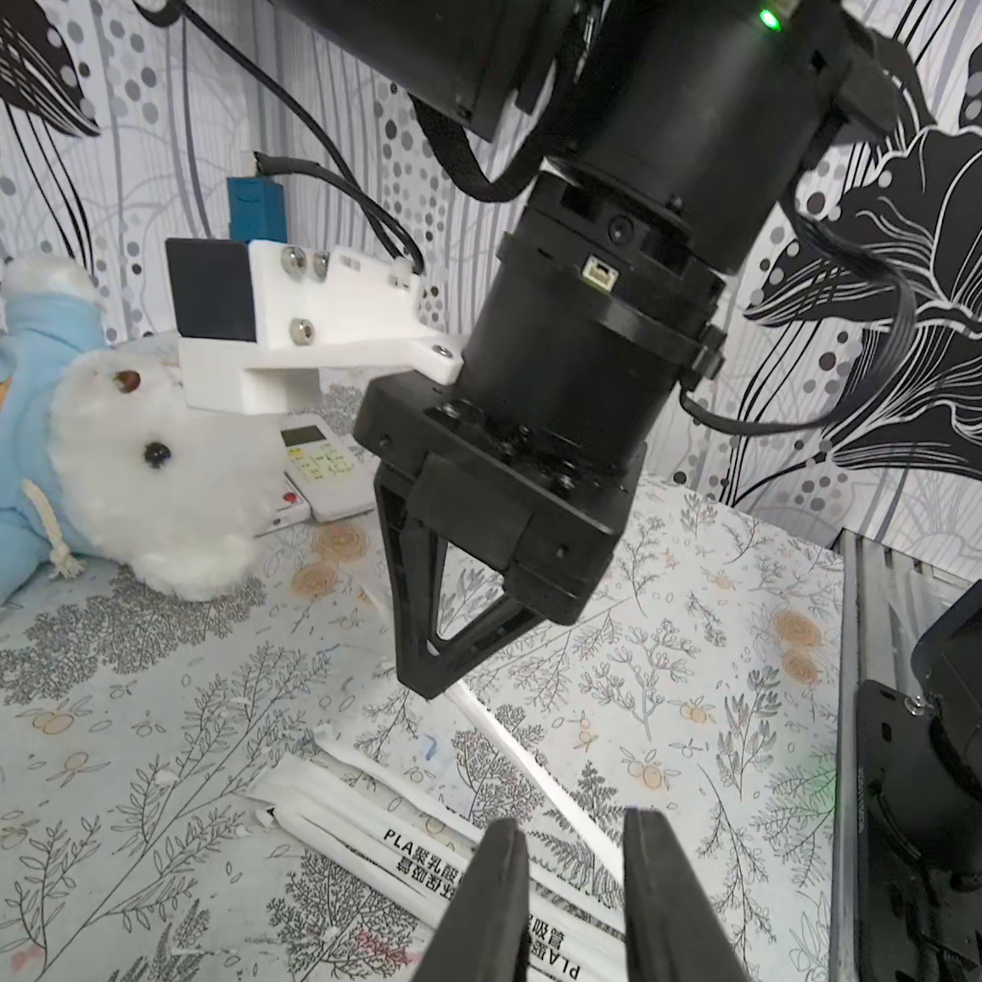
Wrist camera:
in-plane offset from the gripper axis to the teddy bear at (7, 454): 11.5 inches to the left, 0.8 inches down
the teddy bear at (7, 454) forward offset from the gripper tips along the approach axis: 8.5 inches
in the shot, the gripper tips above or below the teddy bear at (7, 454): below
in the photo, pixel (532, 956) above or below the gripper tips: below
